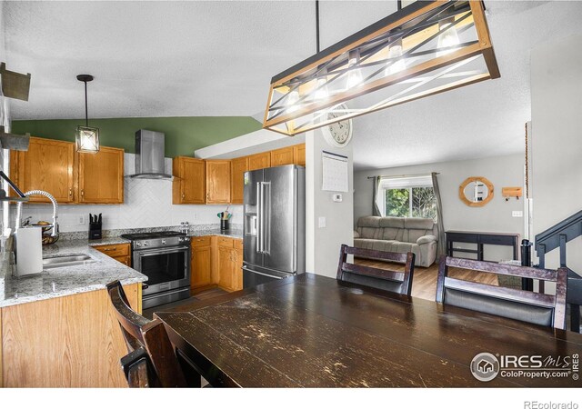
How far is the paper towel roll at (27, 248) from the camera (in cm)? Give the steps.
Edges: (28, 227), (29, 275)
Real size ≈ 28.6 cm
Size in pixels = √((29 - 28)² + (275 - 227)²) = 48 px
Focal length ≈ 280 px
Distance from the camera = focal length · real size / size in pixels = 280 · 28.6 / 48 = 166.8 cm
